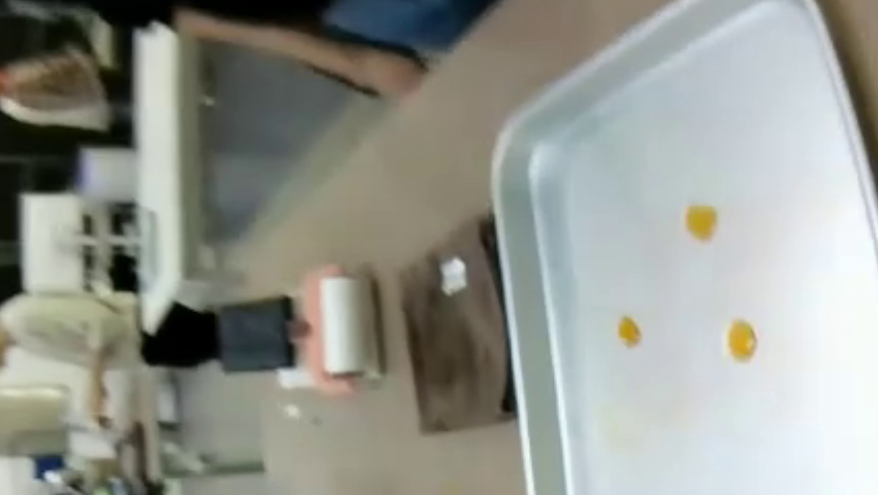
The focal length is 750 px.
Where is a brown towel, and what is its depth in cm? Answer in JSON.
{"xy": [452, 306], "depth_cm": 66.4}
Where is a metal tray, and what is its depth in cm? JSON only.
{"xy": [769, 467], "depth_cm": 38.1}
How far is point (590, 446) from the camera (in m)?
0.515
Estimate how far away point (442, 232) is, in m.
0.690
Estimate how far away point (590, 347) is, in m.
0.512
